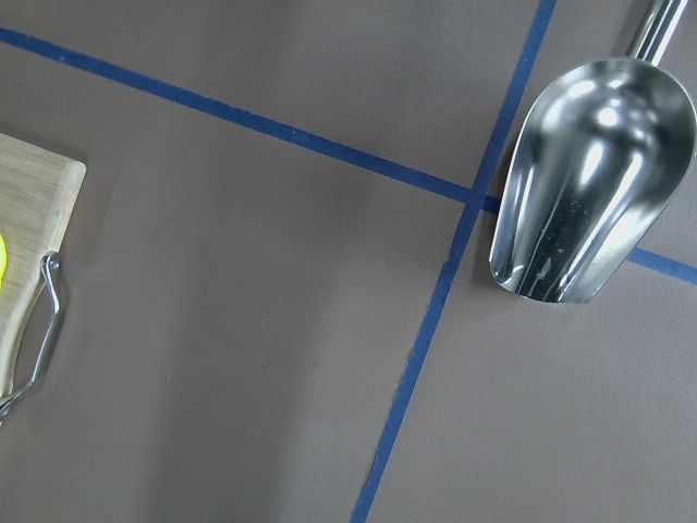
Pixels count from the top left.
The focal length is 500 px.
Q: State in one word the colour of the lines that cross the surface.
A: Blue
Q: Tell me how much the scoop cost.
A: Can't tell from the photo.
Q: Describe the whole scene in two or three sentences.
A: A shiny metal scoop lies at the upper right on a flat grey-brown surface crossed by blue lines. At the left edge, part of a light wooden object with a metal handle is visible, with a bit of something yellow on it.
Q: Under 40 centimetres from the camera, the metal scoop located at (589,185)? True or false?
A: true
